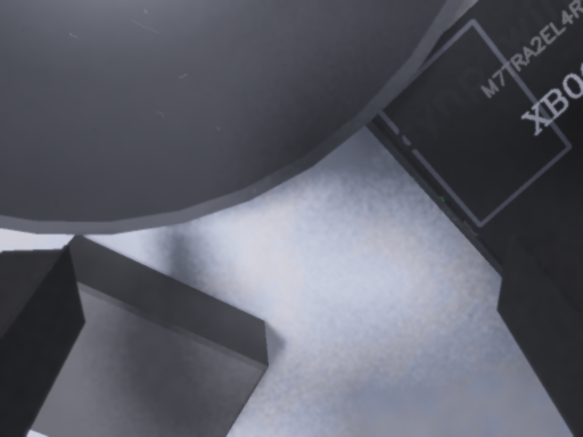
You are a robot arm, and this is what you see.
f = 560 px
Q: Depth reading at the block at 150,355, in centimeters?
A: 16
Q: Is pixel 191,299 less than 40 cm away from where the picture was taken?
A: yes
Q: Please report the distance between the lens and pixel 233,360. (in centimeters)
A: 16
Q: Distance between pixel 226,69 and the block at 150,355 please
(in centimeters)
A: 8
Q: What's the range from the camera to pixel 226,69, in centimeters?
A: 15
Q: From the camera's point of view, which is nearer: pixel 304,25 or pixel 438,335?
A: pixel 304,25
